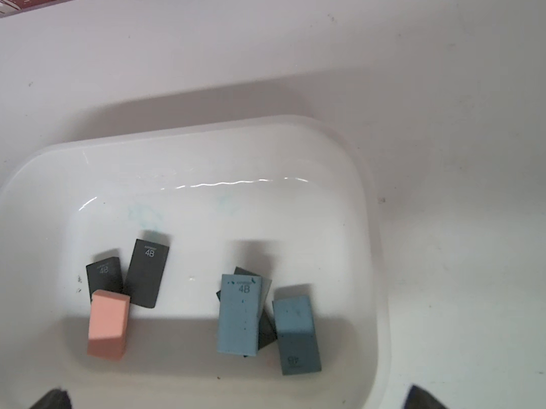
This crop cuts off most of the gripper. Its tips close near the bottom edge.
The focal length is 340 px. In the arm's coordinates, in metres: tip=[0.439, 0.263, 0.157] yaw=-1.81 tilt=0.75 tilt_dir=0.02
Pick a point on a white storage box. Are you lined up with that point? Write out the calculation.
White storage box: pixel (254, 194)
Spot straight below the gripper: (284, 352)
Gap right in the image ~ -0.019 m
Gap up in the image ~ 0.102 m
Image right, in the arm's axes = (cos(yaw), sin(yaw)) = (cos(-1.81), sin(-1.81)) = (-0.237, -0.972)
Image up, in the arm's axes = (-sin(yaw), cos(yaw)) = (0.972, -0.237)
Move = gap right * image right + gap up * image up = -0.019 * (-0.237, -0.972) + 0.102 * (0.972, -0.237) = (0.104, -0.006) m
New position = tip + move = (0.439, 0.263) + (0.104, -0.006) = (0.543, 0.257) m
Length of the move = sqrt(0.104**2 + (-0.006)**2) = 0.104 m
Lined up (within 0.02 m)? 0.104 >= 0.02, so no
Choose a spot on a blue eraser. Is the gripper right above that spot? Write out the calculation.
Blue eraser: pixel (291, 310)
Spot straight below the gripper: (284, 352)
Gap right in the image ~ 0.006 m
Gap up in the image ~ 0.025 m
Image right, in the arm's axes = (cos(yaw), sin(yaw)) = (cos(-1.81), sin(-1.81)) = (-0.237, -0.972)
Image up, in the arm's axes = (-sin(yaw), cos(yaw)) = (0.972, -0.237)
Move = gap right * image right + gap up * image up = 0.006 * (-0.237, -0.972) + 0.025 * (0.972, -0.237) = (0.023, -0.012) m
New position = tip + move = (0.439, 0.263) + (0.023, -0.012) = (0.462, 0.251) m
Length of the move = sqrt(0.023**2 + (-0.012)**2) = 0.026 m
Lined up (within 0.02 m)? 0.026 >= 0.02, so no
